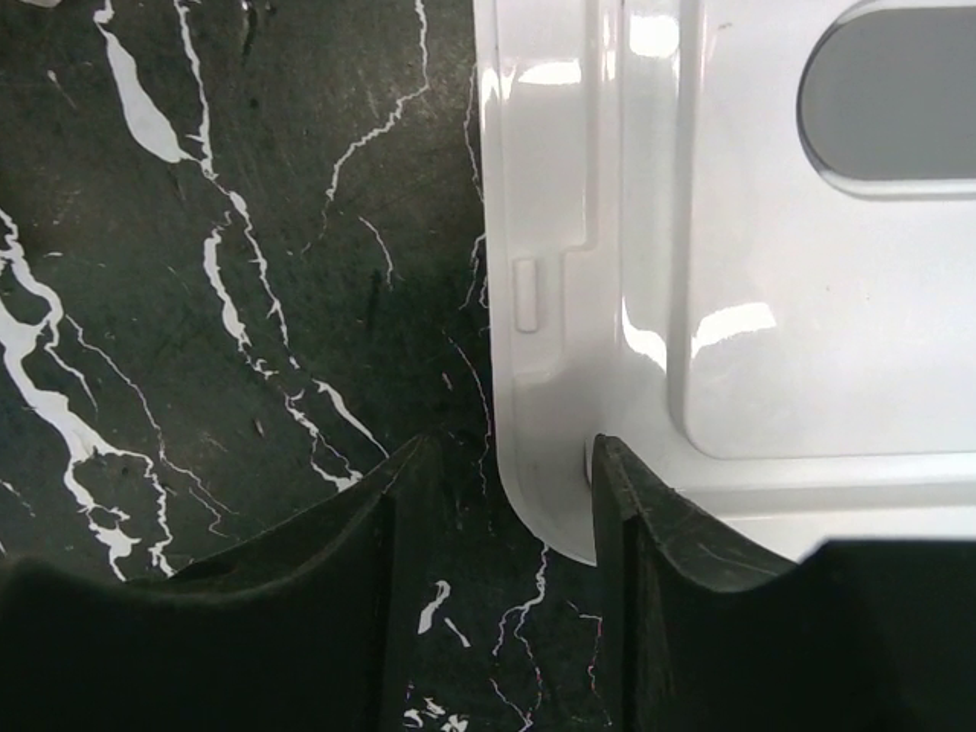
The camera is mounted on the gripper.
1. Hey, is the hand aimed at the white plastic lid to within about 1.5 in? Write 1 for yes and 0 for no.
0
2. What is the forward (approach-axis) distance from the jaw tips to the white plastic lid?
About 0.5 in
